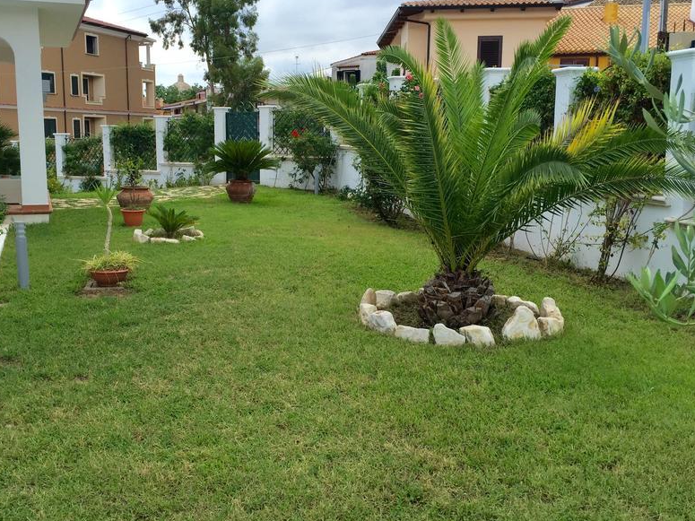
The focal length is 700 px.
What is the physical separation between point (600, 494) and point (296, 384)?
6.33 feet

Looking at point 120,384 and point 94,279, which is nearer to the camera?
point 120,384

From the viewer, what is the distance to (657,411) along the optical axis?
4.21m

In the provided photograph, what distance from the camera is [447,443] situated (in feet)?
12.2

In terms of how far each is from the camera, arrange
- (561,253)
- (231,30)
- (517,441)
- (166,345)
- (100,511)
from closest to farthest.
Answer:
(100,511)
(517,441)
(166,345)
(561,253)
(231,30)

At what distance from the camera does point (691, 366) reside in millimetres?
5024

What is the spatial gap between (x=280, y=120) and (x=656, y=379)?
564 inches

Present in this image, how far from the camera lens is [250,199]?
1434 cm

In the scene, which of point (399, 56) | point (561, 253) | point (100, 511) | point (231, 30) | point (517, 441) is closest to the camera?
point (100, 511)

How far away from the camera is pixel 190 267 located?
7921mm

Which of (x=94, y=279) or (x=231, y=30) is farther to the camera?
(x=231, y=30)

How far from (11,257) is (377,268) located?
446 centimetres

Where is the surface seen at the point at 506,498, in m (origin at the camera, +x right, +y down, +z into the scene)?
(0.71, 1.07, 3.23)

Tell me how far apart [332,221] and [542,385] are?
7706 mm

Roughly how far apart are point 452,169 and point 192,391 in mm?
2700

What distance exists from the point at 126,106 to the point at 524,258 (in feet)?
126

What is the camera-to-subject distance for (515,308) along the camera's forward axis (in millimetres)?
6088

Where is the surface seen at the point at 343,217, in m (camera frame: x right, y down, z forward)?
(-0.09, -0.77, 12.46)

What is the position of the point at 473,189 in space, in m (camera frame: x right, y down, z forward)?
(0.99, -0.56, 5.63)

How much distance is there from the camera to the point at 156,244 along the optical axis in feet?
30.9

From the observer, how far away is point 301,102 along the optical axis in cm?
591

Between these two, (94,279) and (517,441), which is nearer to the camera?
(517,441)

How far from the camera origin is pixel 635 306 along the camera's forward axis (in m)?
6.69
